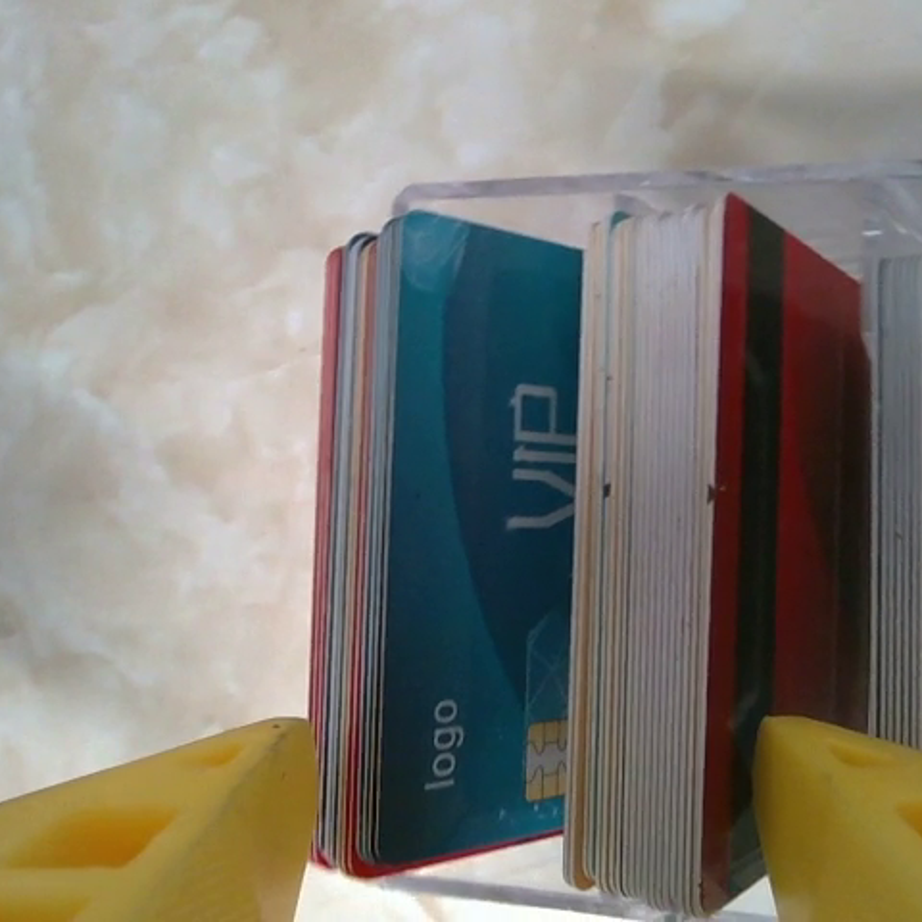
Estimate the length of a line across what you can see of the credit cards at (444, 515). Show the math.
Physical size ~ 8.6 cm
Edge pixels: (432, 866), (455, 215)
Apparent size = sqrt((455 - 432)**2 + (866 - 215)**2) = 651 px
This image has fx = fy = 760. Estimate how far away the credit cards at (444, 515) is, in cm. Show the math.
Depth = focal length * physical size / apparent size = 760 * 8.6 / 651 = 10.0 cm
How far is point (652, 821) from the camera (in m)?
0.09
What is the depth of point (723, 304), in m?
0.09
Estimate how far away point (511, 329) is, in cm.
10.4
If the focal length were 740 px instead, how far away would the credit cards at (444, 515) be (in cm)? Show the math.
Depth = focal length * physical size / apparent size = 740 * 8.6 / 651 = 9.8 cm
